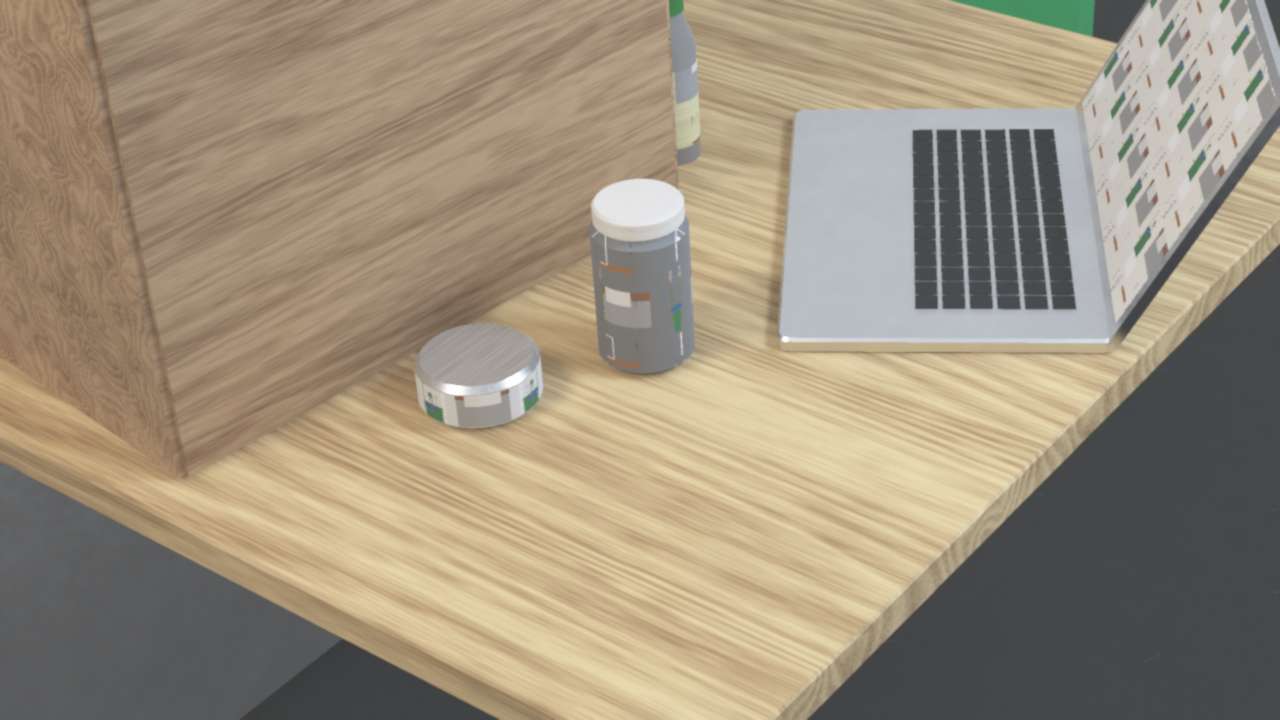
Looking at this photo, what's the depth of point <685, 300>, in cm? about 152 cm
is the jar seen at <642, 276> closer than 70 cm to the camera no
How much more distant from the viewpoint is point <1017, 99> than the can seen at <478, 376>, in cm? about 36 cm
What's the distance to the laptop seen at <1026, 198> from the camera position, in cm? about 168 cm
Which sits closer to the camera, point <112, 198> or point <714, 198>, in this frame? point <112, 198>
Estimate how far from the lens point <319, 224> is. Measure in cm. about 147 cm
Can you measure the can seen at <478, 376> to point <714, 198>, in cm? about 33 cm
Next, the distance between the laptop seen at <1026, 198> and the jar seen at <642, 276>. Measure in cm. about 36 cm
